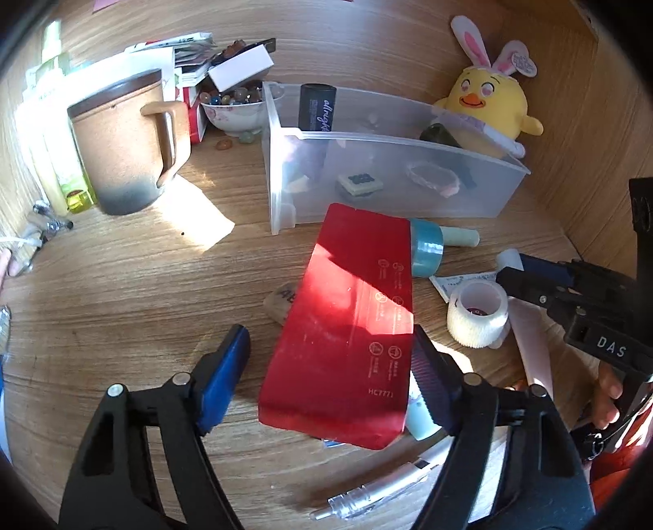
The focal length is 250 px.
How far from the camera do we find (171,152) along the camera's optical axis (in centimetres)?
17.1

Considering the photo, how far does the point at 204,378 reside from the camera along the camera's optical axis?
0.235ft

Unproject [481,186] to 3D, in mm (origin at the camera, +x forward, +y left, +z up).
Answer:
(194, -146, 72)

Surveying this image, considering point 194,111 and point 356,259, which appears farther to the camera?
point 194,111

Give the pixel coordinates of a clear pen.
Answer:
[379, 489]

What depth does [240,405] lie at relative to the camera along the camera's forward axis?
0.10 metres

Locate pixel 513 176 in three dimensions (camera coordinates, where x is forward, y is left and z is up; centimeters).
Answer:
(18.8, -18.8, 8.8)

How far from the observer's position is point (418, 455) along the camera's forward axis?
91 millimetres

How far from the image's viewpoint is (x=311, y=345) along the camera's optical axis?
94mm

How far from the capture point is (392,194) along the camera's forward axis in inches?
7.17

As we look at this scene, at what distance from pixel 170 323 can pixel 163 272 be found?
0.04m

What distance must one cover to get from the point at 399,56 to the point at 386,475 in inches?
19.76

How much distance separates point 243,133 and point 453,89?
36.7cm

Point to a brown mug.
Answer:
(126, 138)

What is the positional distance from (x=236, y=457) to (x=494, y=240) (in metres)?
0.28

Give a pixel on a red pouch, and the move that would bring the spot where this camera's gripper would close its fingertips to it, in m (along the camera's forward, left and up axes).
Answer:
[347, 326], offset (-0.030, -0.009, 0.009)

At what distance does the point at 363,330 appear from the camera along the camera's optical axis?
0.10m

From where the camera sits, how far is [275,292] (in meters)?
0.15

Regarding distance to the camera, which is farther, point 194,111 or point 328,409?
point 194,111

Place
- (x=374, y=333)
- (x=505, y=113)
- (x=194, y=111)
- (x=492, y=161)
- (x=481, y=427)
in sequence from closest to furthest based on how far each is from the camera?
(x=481, y=427)
(x=374, y=333)
(x=492, y=161)
(x=194, y=111)
(x=505, y=113)
